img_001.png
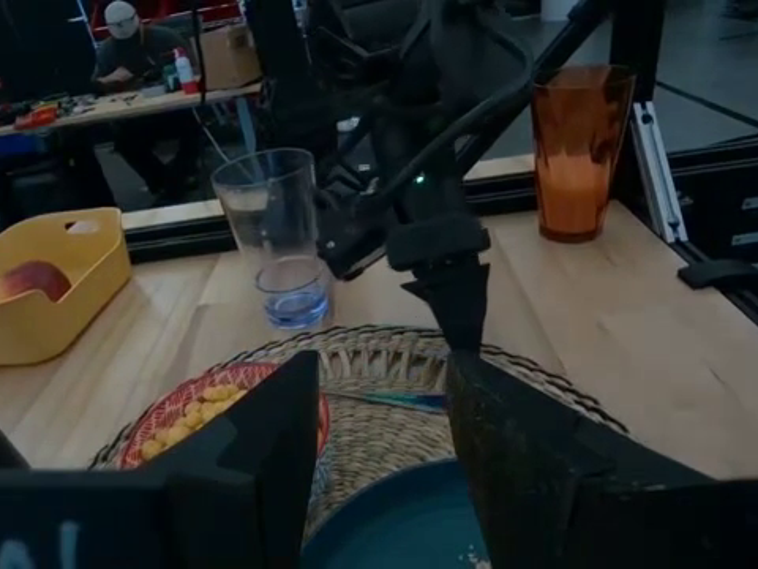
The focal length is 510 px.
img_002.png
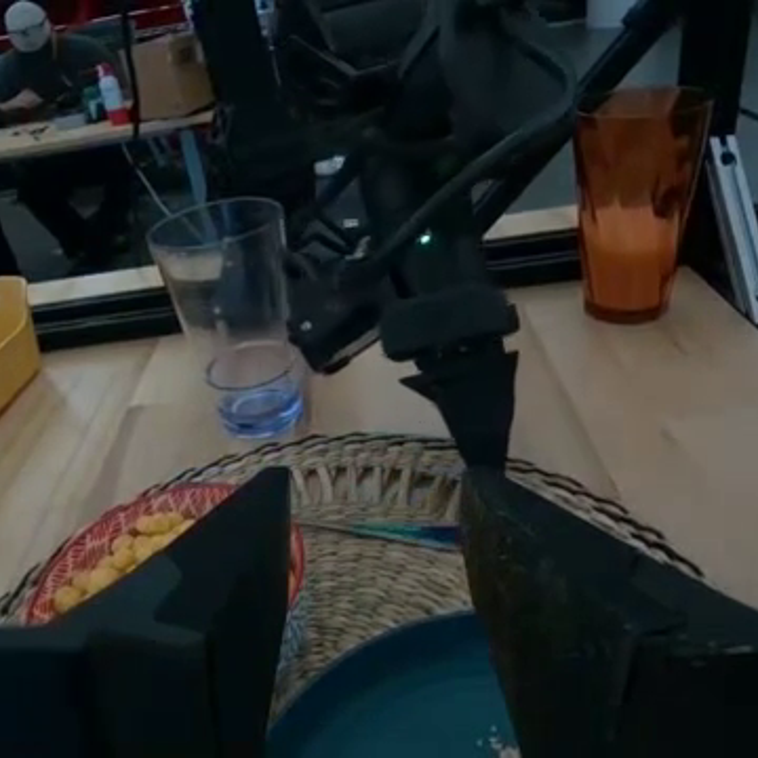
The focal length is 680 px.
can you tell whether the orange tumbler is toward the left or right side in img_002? right
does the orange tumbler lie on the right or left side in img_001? right
